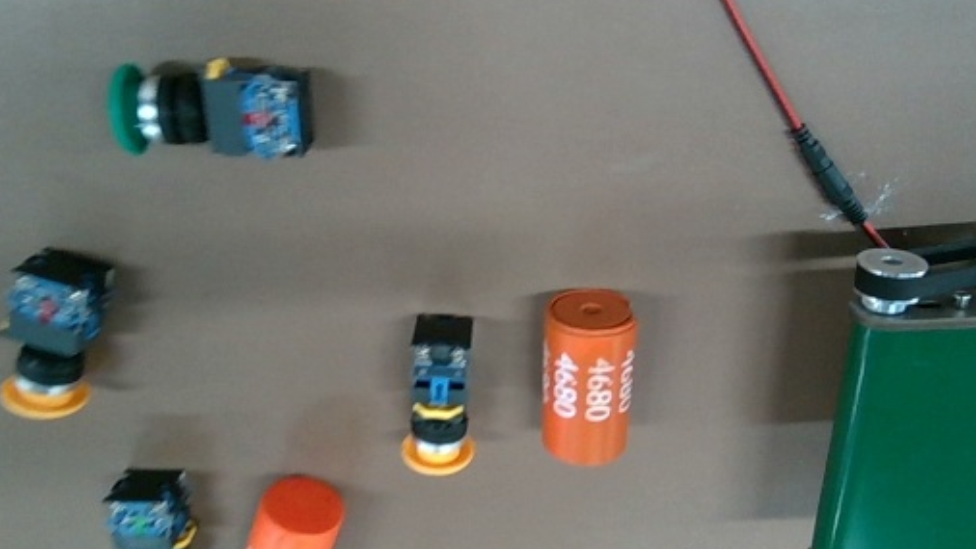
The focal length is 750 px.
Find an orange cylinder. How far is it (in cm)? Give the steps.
Pixel: (589, 324)
Edges: (585, 465), (591, 290)
Apparent size = √((591 - 585)² + (465 - 290)²) = 175 px
Physical size ≈ 8.9 cm
Distance from the camera = focal length · physical size / apparent size = 750 · 8.9 / 175 = 38.1 cm
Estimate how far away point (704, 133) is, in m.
0.348
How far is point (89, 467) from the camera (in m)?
0.426
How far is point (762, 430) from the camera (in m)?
0.426
